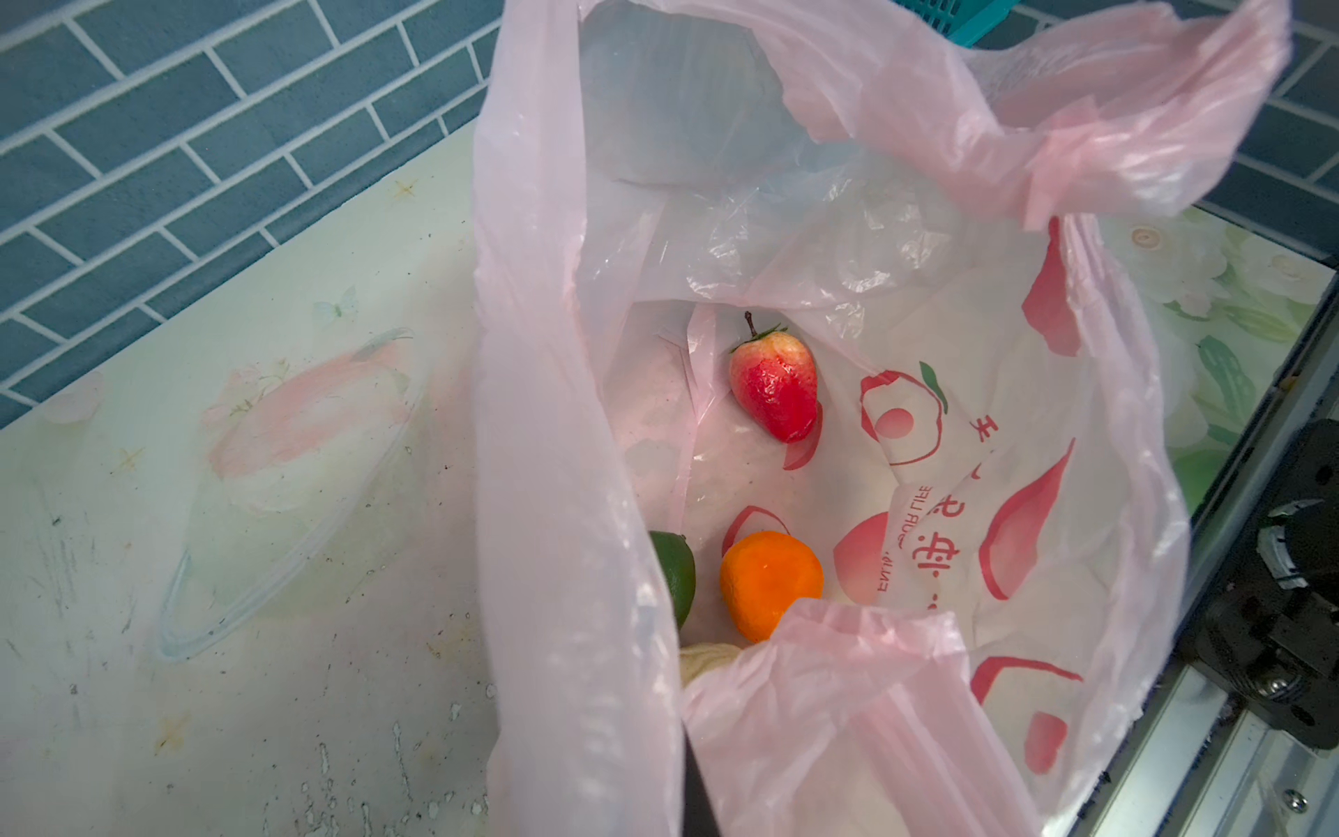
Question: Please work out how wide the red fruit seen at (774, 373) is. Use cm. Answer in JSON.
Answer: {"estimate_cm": 7.3}

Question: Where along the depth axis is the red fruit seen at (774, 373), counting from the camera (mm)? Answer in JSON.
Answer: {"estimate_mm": 326}

